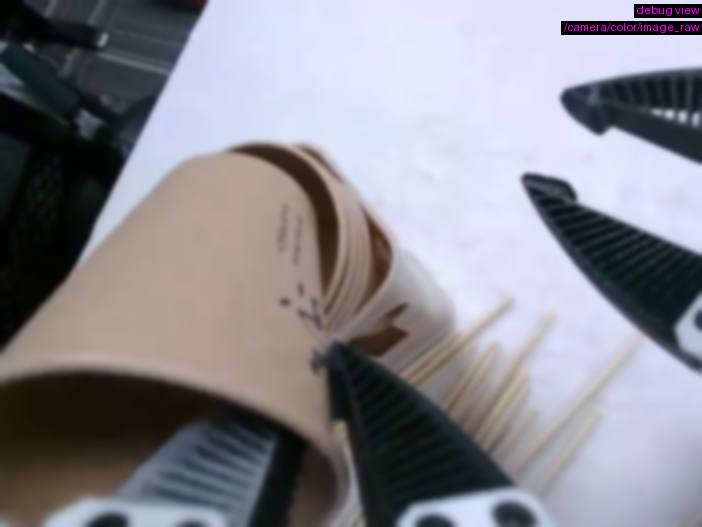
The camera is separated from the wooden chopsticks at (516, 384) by 29 cm.
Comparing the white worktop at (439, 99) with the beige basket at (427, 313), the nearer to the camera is the beige basket.
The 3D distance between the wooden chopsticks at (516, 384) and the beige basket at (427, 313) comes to 8 cm.
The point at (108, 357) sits 8 cm from the camera.
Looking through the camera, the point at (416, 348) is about 30 cm away.
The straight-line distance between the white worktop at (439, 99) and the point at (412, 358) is 18 cm.
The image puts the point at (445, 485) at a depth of 9 cm.
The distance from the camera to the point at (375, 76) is 37 cm.
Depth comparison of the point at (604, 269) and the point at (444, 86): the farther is the point at (444, 86).
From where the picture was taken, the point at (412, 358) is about 31 cm away.
